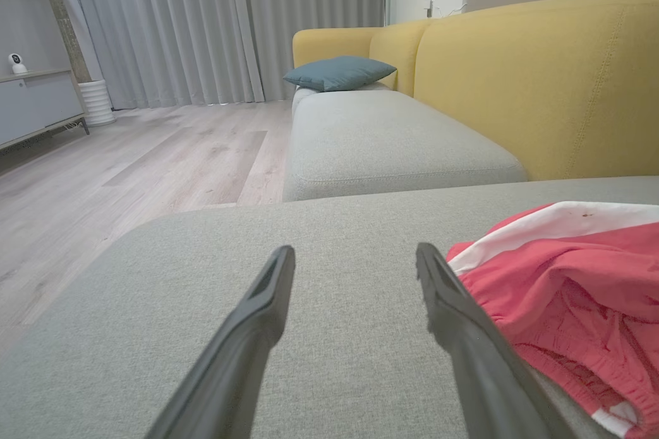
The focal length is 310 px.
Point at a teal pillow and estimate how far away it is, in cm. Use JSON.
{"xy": [346, 72], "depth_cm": 160.6}
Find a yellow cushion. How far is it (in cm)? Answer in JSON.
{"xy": [574, 75], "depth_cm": 60.2}
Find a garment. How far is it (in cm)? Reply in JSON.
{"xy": [594, 280], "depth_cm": 19.0}
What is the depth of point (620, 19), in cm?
53.1
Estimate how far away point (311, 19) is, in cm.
320.1
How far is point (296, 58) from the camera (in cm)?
262.2
